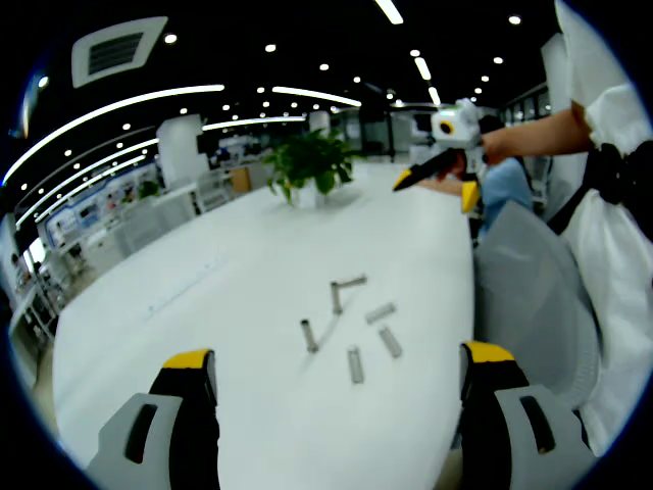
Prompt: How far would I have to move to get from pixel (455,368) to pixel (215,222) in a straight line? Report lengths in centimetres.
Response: about 96cm

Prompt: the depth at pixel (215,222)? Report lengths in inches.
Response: about 33in

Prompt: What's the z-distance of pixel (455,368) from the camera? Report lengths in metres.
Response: about 0.21m

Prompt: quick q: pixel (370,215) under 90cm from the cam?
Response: yes

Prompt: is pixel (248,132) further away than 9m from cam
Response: no

